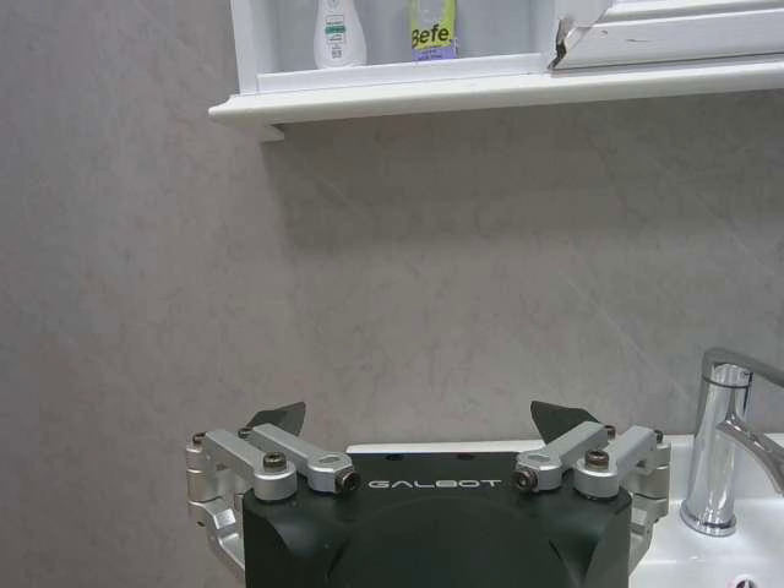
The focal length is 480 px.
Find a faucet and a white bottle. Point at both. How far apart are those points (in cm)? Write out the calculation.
Faucet: pixel (728, 370), depth ~ 31.5 cm
White bottle: pixel (338, 42), depth ~ 30.1 cm
Difference in the image plane ~ 33.0 cm
Depth difference = 31.5 - 30.1 = 1.4 cm
Distance = sqrt(difference in the image plane**2 + depth difference**2) = sqrt(33.0**2 + 1.4**2) = 33.0 cm
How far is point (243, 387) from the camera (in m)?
0.41
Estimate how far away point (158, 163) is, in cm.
37.9
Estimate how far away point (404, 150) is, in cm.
36.4
